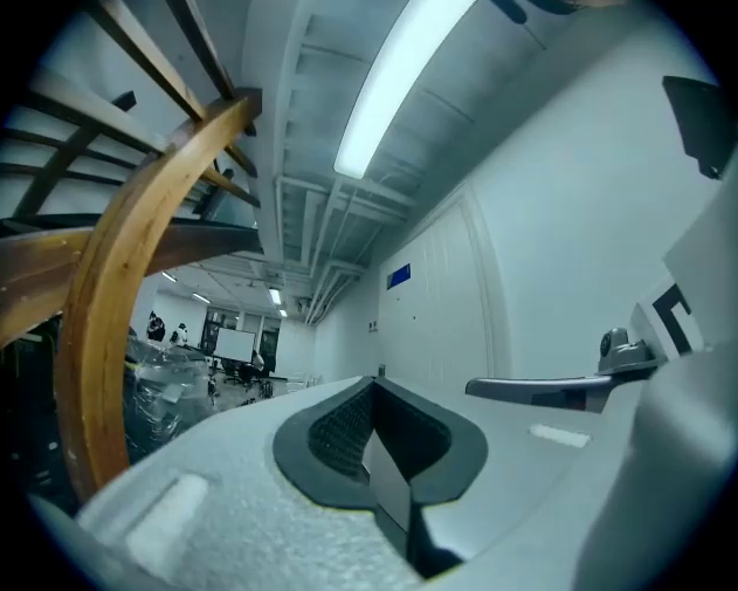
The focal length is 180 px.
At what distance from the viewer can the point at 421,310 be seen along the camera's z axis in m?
0.946

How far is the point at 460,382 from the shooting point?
2.101 feet

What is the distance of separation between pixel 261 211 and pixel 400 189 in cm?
117.2

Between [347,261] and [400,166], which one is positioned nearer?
[400,166]

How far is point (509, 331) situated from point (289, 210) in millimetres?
1915

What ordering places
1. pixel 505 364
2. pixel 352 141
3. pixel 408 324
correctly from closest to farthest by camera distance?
pixel 505 364 → pixel 352 141 → pixel 408 324

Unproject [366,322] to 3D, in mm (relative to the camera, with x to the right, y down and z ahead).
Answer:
(-23, 271, 1752)

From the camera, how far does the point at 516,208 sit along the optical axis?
52.4cm

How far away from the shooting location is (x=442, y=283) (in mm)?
840

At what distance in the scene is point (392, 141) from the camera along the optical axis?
2.975 feet

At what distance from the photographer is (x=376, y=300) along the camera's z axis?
1.648 meters

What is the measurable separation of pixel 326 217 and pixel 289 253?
1.144m

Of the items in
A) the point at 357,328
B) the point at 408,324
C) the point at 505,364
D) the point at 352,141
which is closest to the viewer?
the point at 505,364

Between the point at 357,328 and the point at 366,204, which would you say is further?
the point at 357,328

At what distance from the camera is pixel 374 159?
1037 millimetres

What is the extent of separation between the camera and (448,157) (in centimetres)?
91.5

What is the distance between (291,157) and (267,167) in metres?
0.238

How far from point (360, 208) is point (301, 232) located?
97.4cm

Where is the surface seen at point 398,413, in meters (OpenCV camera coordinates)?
(0.015, 0.059, 0.078)

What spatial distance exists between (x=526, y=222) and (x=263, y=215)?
1.763 m

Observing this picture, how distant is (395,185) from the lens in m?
1.249

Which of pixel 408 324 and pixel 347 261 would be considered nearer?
pixel 408 324

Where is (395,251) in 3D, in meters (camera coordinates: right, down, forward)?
(0.209, -0.346, 1.333)
